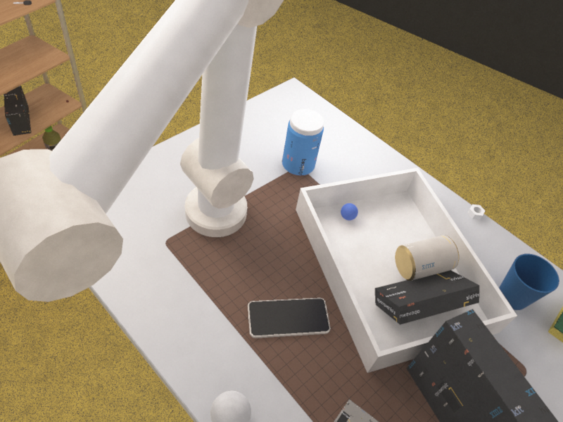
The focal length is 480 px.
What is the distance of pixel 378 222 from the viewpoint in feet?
3.69

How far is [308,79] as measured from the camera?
3030mm

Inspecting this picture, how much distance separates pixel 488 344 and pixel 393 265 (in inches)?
13.13

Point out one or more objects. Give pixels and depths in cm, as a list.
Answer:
- can (426, 257): 96.3 cm
- nut (478, 213): 116.1 cm

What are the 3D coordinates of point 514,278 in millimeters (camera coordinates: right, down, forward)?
(465, 135, 963)

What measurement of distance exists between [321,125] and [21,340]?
1.43 m

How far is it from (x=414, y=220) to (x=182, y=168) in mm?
551

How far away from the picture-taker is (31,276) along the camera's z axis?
435 mm

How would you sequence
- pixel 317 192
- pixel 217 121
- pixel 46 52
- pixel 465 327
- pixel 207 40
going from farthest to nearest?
pixel 46 52 > pixel 317 192 > pixel 217 121 > pixel 465 327 > pixel 207 40

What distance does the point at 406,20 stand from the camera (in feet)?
11.46

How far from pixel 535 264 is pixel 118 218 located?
2.916 feet

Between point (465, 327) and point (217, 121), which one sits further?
point (217, 121)

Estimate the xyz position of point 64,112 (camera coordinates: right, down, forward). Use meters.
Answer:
(-0.871, -0.396, 1.937)

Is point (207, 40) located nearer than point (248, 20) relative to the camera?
Yes

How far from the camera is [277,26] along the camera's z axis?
11.104 ft

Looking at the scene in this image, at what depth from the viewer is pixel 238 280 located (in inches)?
38.87

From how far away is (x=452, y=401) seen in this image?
799mm

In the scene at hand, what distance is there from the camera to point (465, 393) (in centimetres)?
76.1
